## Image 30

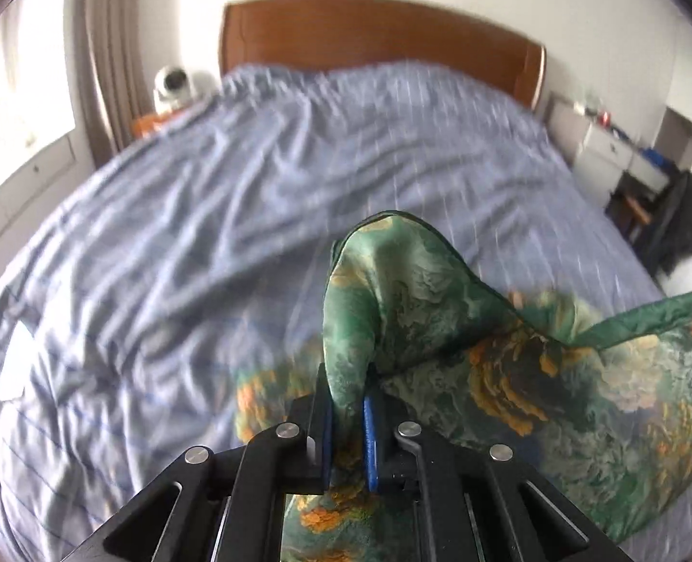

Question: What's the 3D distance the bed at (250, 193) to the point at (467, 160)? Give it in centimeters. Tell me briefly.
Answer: Just about 57.3cm.

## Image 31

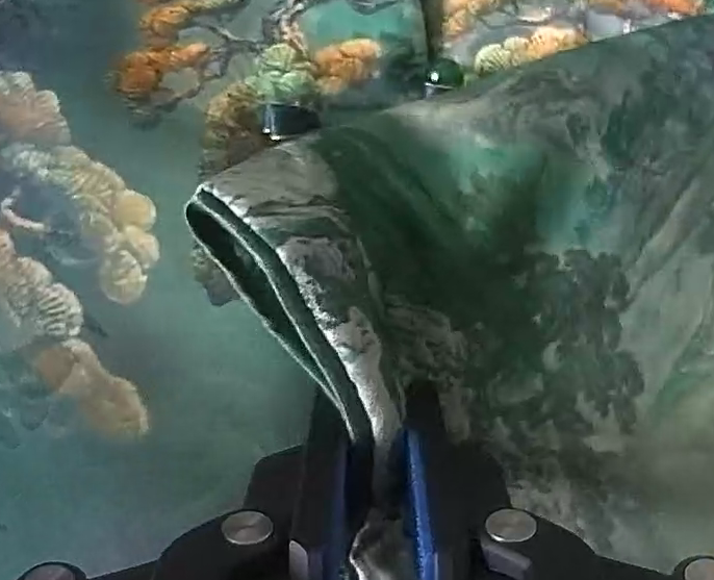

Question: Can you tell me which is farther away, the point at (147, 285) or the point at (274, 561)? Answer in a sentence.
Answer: I think the point at (147, 285).

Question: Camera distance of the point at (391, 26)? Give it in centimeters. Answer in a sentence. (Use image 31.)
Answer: I'd estimate 14.1cm.

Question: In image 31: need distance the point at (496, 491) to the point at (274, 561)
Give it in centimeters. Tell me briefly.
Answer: Just about 3.2cm.

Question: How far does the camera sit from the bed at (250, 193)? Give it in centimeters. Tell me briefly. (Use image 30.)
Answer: 46.6cm or so.

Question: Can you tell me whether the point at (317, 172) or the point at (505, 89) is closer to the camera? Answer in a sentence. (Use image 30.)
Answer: The point at (317, 172) is closer to the camera.

